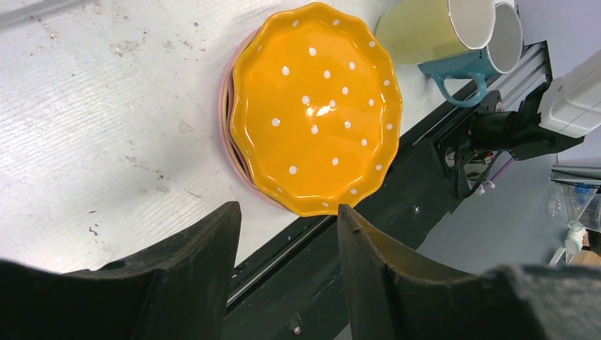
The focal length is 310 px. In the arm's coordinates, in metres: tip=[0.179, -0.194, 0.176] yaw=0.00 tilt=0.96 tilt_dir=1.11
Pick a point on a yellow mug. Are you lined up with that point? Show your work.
Yellow mug: pixel (431, 30)
Spot straight below the gripper: (200, 182)
Error right in the picture ≈ 0.209 m
Error up in the picture ≈ 0.154 m
Picture right, in the arm's axes = (cos(yaw), sin(yaw)) = (cos(0.00), sin(0.00)) = (1.000, 0.000)
Picture up, in the arm's axes = (-sin(yaw), cos(yaw)) = (0.000, 1.000)
Move = error right × picture right + error up × picture up = 0.209 × (1.000, 0.000) + 0.154 × (0.000, 1.000) = (0.209, 0.154) m
Target = tip + move = (0.179, -0.194) + (0.209, 0.154) = (0.388, -0.040) m
Distance to move = √(0.209² + 0.154²) = 0.260 m
Lined up (within 0.02 m)? 0.260 ≥ 0.02, so no
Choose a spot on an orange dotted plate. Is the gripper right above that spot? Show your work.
Orange dotted plate: pixel (316, 120)
Spot straight below the gripper: (200, 182)
Error right in the picture ≈ 0.099 m
Error up in the picture ≈ 0.060 m
Picture right, in the arm's axes = (cos(yaw), sin(yaw)) = (cos(0.00), sin(0.00)) = (1.000, 0.000)
Picture up, in the arm's axes = (-sin(yaw), cos(yaw)) = (0.000, 1.000)
Move = error right × picture right + error up × picture up = 0.099 × (1.000, 0.000) + 0.060 × (0.000, 1.000) = (0.099, 0.060) m
Target = tip + move = (0.179, -0.194) + (0.099, 0.060) = (0.278, -0.134) m
Distance to move = √(0.099² + 0.060²) = 0.116 m
Lined up (within 0.02 m)? 0.116 ≥ 0.02, so no
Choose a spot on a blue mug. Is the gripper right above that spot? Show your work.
Blue mug: pixel (491, 61)
Spot straight below the gripper: (200, 182)
Error right in the picture ≈ 0.301 m
Error up in the picture ≈ 0.134 m
Picture right, in the arm's axes = (cos(yaw), sin(yaw)) = (cos(0.00), sin(0.00)) = (1.000, 0.000)
Picture up, in the arm's axes = (-sin(yaw), cos(yaw)) = (0.000, 1.000)
Move = error right × picture right + error up × picture up = 0.301 × (1.000, 0.000) + 0.134 × (0.000, 1.000) = (0.301, 0.134) m
Target = tip + move = (0.179, -0.194) + (0.301, 0.134) = (0.480, -0.060) m
Distance to move = √(0.301² + 0.134²) = 0.329 m
Lined up (within 0.02 m)? 0.329 ≥ 0.02, so no
